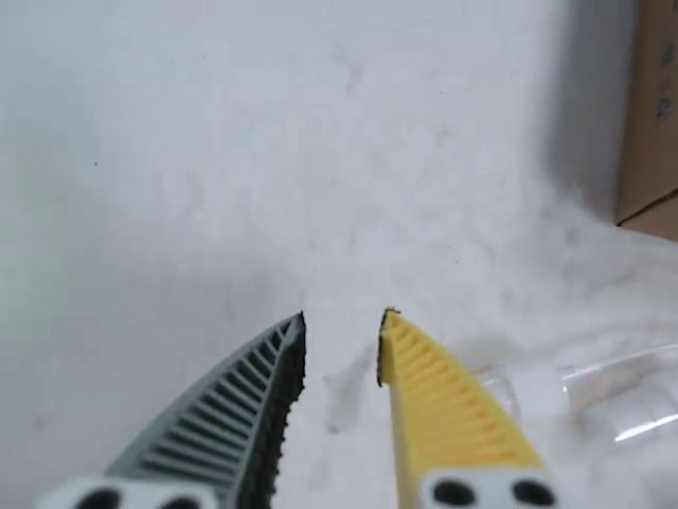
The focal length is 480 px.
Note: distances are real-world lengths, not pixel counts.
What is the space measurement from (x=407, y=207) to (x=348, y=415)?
0.084 m

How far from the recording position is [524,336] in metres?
0.180

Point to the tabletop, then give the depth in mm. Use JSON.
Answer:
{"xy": [212, 159], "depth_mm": 202}

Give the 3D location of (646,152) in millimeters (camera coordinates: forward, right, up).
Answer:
(177, 113, 38)

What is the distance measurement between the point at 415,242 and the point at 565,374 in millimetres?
73

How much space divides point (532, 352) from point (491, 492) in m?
0.115

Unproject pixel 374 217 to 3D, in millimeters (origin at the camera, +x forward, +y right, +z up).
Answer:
(193, 14, 15)

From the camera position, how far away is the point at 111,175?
0.661ft

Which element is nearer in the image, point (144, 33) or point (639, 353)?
point (639, 353)

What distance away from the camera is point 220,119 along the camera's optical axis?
0.679 ft

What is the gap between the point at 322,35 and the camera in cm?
21.7

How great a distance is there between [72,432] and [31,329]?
1.70 inches

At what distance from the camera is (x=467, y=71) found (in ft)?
0.690

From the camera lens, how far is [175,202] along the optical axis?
0.197 metres

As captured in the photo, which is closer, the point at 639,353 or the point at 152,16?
the point at 639,353

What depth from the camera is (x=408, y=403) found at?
0.100 m

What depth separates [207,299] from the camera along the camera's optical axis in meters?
0.186
